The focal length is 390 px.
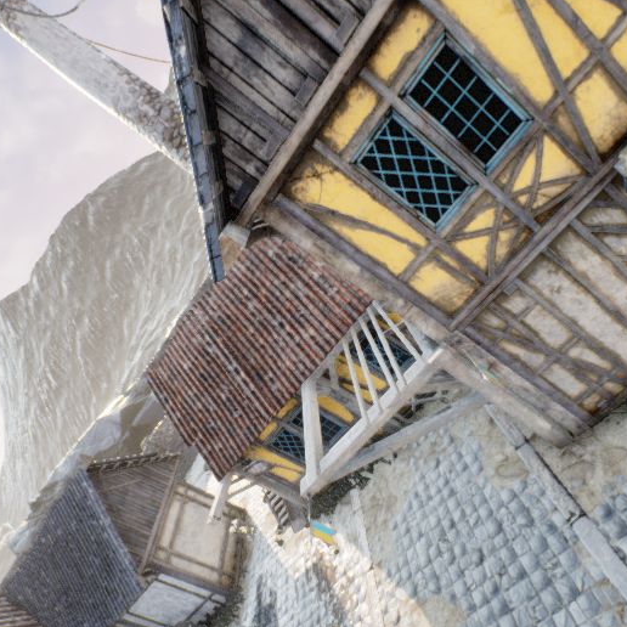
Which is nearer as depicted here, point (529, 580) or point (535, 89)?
point (535, 89)

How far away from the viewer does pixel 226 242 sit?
3615 millimetres

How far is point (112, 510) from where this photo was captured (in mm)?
11373

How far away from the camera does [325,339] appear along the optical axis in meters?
8.33

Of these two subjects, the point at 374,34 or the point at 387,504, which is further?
the point at 387,504

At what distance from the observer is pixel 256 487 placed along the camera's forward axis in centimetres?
1475

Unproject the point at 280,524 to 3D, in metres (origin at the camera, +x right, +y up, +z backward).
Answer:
(-1.03, -6.42, -11.69)

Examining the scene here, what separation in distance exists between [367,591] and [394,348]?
497 cm

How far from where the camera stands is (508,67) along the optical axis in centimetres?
399

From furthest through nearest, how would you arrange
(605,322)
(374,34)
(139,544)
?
(139,544) > (605,322) > (374,34)

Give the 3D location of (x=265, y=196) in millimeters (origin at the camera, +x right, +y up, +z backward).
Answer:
(-505, 1213, -4040)

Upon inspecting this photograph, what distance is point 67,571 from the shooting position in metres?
11.6

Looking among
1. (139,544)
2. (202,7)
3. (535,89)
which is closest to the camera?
(202,7)

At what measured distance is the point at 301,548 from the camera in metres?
10.3

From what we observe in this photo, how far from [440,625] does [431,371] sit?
169 inches

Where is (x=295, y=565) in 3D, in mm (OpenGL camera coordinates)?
(-480, -6659, -10139)

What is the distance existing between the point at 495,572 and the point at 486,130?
6249mm

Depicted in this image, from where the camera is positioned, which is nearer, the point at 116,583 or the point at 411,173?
the point at 411,173

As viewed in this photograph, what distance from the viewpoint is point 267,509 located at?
515 inches

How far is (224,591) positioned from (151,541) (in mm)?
2722

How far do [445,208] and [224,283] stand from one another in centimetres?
655

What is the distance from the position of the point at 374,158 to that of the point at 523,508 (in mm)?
5767

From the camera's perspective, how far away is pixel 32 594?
41.1 feet
